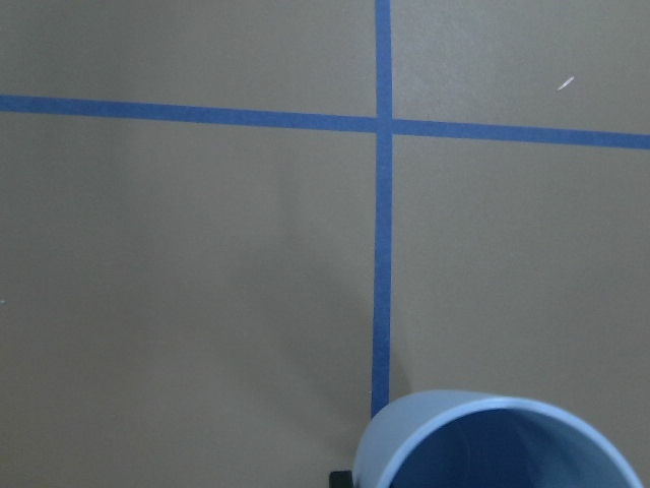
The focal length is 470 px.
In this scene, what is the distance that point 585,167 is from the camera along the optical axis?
0.297 m

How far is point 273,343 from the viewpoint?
26.3 cm

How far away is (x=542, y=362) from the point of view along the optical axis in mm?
275

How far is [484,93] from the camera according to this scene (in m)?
0.298

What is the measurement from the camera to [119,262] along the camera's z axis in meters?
0.262

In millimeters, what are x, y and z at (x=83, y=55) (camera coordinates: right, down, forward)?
(-143, -113, 278)

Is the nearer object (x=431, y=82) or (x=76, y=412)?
(x=76, y=412)

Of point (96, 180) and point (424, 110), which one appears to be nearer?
point (96, 180)

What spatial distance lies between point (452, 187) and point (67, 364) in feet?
0.783

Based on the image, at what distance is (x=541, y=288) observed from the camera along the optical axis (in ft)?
0.926

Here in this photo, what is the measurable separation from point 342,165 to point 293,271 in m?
0.071

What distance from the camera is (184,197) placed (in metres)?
0.271

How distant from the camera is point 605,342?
0.921 ft

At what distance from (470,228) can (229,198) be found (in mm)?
144

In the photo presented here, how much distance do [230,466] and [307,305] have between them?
0.094m

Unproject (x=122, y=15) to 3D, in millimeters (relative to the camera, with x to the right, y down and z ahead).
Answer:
(-123, -139, 284)

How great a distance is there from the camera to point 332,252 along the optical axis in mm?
274

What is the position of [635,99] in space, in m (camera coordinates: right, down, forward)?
(0.203, -0.097, 0.308)

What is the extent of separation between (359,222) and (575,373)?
0.154m

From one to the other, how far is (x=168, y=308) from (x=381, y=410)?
130mm

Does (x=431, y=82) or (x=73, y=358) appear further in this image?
(x=431, y=82)
